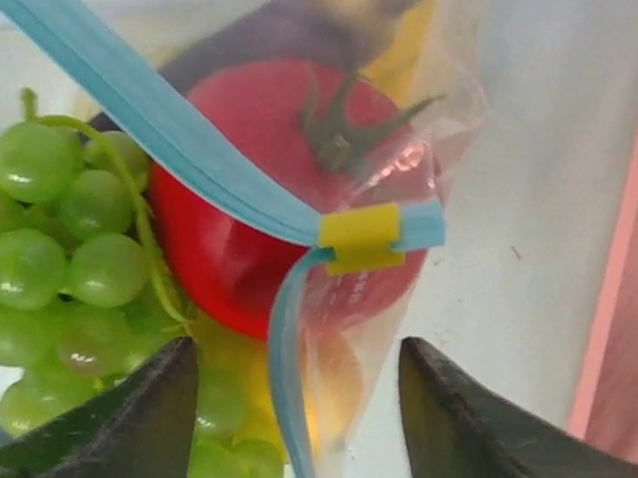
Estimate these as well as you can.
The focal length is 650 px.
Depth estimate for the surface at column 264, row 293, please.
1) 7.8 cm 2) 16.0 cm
2) 16.0 cm
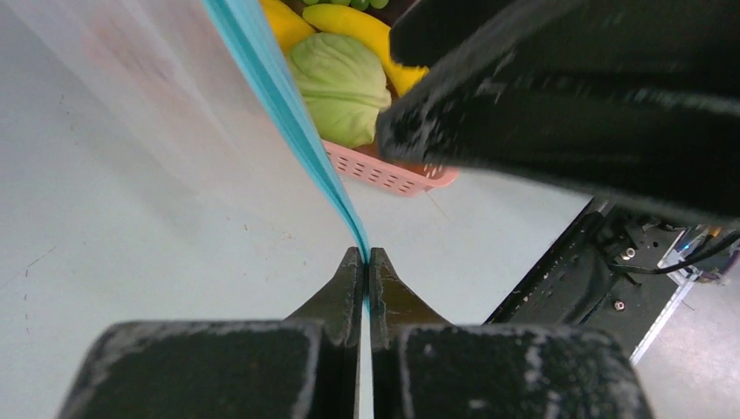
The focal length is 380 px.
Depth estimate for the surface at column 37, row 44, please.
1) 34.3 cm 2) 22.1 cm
1) 34.3 cm
